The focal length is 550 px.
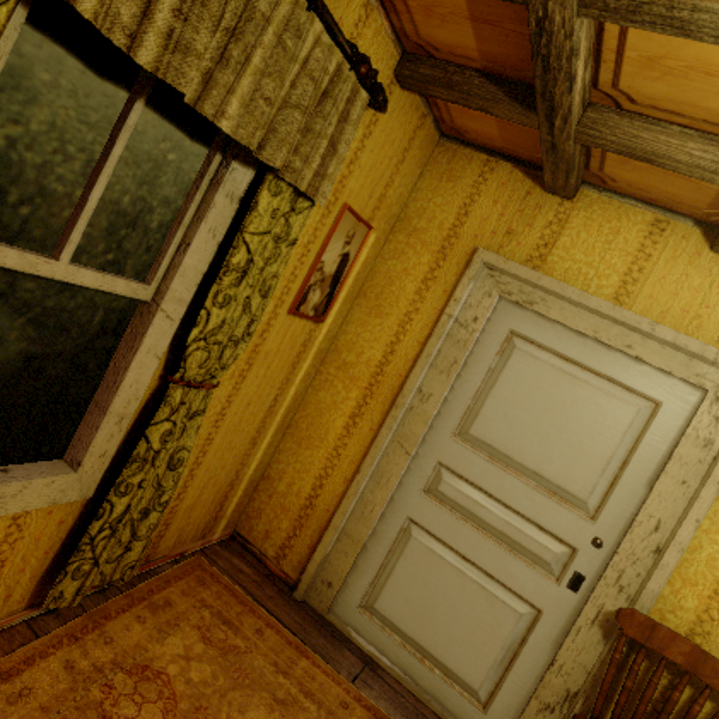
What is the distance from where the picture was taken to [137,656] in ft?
7.77

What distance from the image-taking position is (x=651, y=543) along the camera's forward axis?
9.42ft

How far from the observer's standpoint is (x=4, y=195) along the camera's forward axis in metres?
1.36

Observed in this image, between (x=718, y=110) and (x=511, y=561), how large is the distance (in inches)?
91.1

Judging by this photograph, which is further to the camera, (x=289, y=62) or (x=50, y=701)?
(x=50, y=701)

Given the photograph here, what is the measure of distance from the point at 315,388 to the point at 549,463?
141cm

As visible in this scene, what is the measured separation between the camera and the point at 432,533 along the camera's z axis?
10.7ft

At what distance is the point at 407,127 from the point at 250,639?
2.79 metres

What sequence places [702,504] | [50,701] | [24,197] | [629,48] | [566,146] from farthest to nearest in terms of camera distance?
[702,504], [566,146], [50,701], [629,48], [24,197]

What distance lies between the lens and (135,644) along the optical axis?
2.42 metres

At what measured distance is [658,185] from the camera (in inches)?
106

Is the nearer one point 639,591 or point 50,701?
point 50,701

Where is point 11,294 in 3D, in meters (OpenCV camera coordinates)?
(-1.04, -0.19, 1.53)

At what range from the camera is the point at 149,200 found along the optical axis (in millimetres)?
1785

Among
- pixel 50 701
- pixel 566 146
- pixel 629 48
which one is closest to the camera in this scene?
pixel 629 48

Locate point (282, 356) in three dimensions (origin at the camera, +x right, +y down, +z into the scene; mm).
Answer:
(-435, -28, 3007)

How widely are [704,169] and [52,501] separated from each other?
271cm

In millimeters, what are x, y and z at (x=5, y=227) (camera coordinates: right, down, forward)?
(-982, -365, 1409)

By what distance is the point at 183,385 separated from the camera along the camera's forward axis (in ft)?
7.21

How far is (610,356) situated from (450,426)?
932 mm

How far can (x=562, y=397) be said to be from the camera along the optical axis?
3.08 m

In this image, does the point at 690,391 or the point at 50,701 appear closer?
the point at 50,701

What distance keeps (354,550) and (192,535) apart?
3.12ft
